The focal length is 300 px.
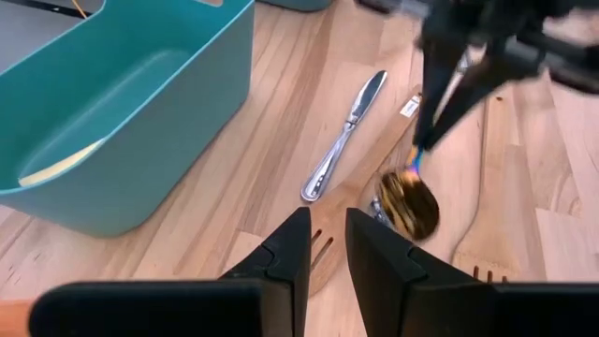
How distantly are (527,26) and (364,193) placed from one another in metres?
0.175

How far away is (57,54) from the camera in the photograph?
0.296 meters

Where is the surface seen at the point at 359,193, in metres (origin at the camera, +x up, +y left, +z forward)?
(-0.021, -0.055, 0.290)

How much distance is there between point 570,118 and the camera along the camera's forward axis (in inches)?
14.38

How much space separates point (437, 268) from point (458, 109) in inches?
6.61

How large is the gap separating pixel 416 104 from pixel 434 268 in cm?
33.3

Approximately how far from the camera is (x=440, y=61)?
7.50 inches

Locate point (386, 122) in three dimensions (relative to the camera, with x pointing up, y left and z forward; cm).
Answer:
(5.7, -9.8, 35.2)

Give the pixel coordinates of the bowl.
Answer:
(410, 202)

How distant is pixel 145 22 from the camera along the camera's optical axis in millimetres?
357

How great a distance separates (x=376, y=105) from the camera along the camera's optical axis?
36.5cm

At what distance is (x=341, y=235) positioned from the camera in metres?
0.265

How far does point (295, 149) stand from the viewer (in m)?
0.324

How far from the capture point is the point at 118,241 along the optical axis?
26.3cm

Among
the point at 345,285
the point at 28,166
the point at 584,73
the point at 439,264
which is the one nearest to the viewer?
the point at 439,264

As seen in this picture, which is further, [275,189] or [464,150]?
[464,150]

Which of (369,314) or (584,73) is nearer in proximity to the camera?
(369,314)

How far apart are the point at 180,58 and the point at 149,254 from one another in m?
0.255
